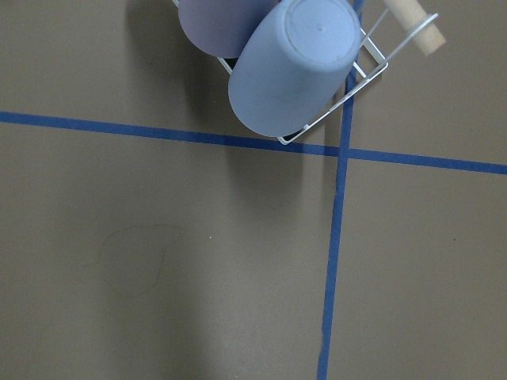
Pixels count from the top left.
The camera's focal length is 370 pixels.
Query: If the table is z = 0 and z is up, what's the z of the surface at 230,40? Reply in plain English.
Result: Relative to the table, the height of the surface at 230,40 is 0.083 m.
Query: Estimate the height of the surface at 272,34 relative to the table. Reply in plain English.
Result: Relative to the table, the height of the surface at 272,34 is 0.155 m.
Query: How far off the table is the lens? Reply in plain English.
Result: The lens's height over the table is 0.364 m.
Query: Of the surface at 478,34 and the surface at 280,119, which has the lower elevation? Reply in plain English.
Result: Of the surface at 478,34 and the surface at 280,119, the surface at 478,34 is lower.
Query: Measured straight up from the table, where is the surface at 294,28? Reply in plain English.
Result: The surface at 294,28 is 0.161 m above the table.
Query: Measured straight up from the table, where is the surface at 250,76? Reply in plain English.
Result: Relative to the table, the height of the surface at 250,76 is 0.120 m.
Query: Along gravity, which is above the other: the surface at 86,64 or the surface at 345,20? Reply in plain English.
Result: Of the surface at 86,64 and the surface at 345,20, the surface at 345,20 is higher.
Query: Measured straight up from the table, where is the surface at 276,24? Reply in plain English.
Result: The surface at 276,24 is 0.158 m above the table.
